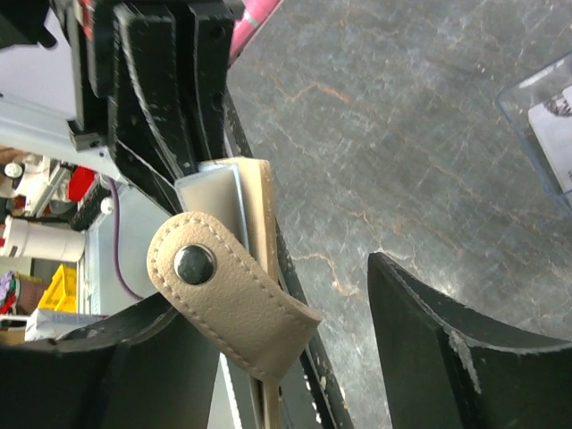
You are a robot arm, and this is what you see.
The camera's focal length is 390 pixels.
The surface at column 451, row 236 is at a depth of 13.5 in.
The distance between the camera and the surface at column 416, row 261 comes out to 14.2 in.
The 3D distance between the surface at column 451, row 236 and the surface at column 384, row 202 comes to 3.2 in.
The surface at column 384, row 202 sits 15.9 in from the camera.
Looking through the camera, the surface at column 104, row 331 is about 3.0 in away.
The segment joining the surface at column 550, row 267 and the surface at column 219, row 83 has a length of 10.7 in.
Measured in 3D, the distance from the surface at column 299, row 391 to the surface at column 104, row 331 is 15.0 in.
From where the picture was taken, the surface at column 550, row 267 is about 11.1 in away.
